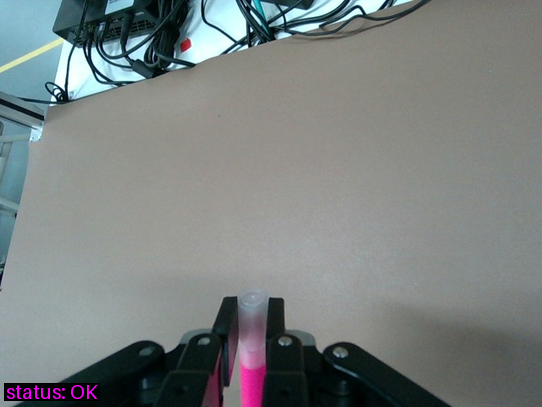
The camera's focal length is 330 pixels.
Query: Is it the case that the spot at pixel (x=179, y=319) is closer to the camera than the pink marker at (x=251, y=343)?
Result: No.
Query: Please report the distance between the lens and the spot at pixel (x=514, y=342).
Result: Roughly 0.248 m.
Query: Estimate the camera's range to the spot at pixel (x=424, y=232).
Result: Roughly 0.292 m.
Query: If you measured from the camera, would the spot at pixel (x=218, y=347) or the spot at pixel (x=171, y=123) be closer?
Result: The spot at pixel (x=218, y=347).
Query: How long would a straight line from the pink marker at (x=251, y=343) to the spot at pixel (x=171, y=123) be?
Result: Roughly 0.393 m.
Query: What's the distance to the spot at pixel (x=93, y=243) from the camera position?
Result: Roughly 0.496 m.
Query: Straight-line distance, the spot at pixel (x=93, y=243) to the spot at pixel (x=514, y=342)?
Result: Roughly 0.522 m.
